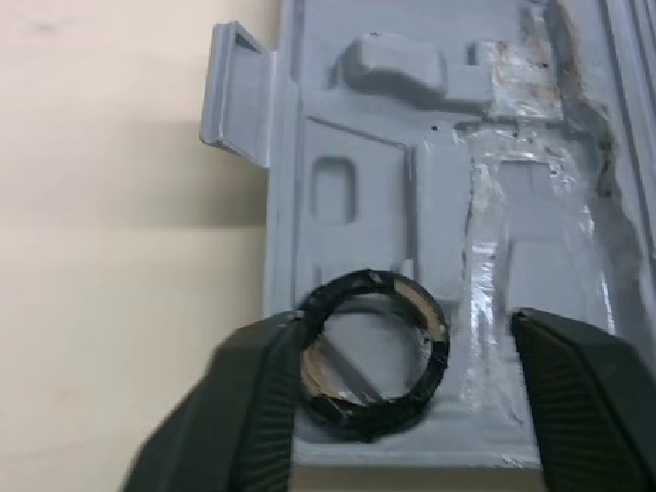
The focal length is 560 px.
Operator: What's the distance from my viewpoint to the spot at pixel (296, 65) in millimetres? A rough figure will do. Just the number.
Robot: 184
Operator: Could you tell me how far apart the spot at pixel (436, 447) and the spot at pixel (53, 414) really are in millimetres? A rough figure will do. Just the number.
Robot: 104
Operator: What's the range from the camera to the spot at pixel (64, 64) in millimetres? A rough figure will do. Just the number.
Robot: 195
